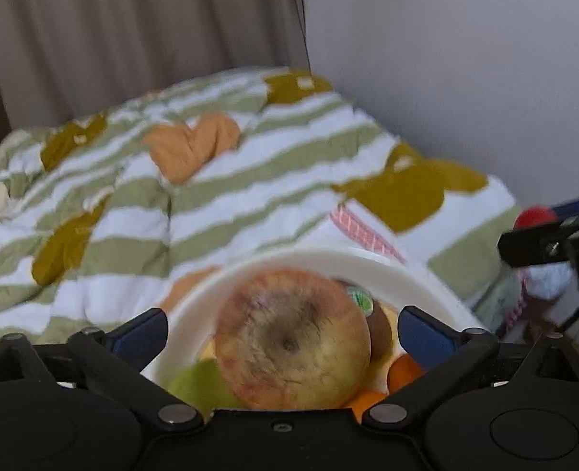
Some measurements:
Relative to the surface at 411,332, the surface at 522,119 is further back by 43.4 cm.
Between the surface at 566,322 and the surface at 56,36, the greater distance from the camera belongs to the surface at 56,36.
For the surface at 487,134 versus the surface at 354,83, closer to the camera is the surface at 487,134.
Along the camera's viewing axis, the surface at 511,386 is 6.3 cm out.
